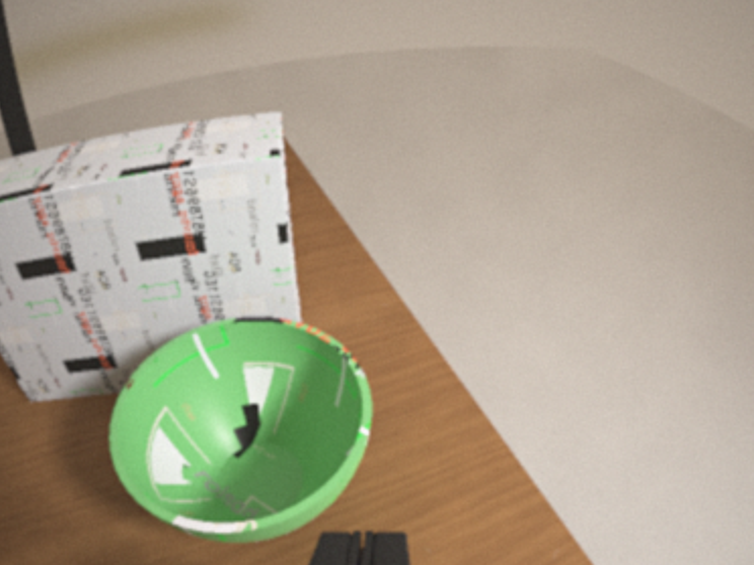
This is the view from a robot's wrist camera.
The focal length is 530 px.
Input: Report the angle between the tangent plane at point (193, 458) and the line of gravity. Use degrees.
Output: 39°
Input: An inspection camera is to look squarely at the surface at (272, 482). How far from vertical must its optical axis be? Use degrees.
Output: 0°
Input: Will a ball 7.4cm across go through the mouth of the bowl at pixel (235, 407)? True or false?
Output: True
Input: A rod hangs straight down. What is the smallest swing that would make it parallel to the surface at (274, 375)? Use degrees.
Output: 29°
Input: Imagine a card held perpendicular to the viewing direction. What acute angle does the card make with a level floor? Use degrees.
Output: 52°
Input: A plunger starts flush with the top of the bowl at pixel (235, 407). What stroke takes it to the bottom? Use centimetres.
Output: 7.6cm
